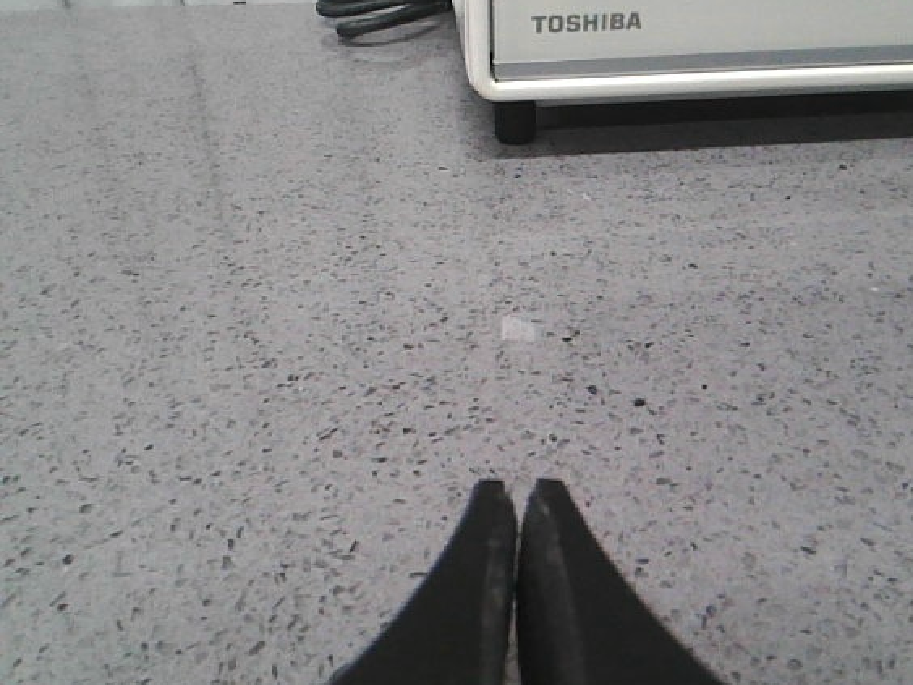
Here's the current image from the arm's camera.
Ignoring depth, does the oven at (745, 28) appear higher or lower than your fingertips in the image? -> Higher.
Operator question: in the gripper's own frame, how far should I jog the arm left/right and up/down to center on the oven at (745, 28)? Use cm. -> 9.0 cm to the right / 6.6 cm up.
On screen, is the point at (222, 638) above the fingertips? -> No.
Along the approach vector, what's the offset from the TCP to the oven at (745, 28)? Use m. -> Around 0.225 m.
